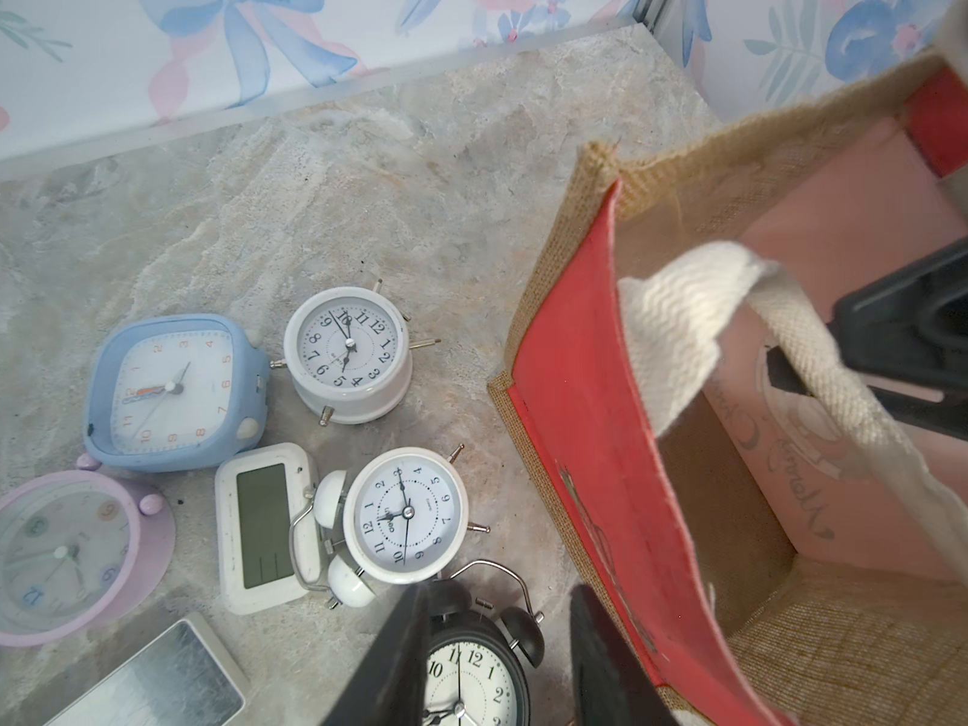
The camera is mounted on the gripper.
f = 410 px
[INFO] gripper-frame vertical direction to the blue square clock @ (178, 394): down
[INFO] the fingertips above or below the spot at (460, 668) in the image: above
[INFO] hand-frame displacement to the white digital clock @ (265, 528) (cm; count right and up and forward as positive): (-14.9, -10.7, 12.0)
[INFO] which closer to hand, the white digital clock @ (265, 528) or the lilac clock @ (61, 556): white digital clock
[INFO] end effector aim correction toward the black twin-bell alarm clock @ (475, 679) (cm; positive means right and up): (-1.9, -17.5)
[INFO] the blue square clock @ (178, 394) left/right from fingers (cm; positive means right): -21.0
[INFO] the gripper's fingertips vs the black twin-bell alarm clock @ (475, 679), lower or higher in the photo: higher
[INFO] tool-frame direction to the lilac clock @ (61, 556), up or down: down
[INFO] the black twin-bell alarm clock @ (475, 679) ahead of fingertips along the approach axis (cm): 7.5
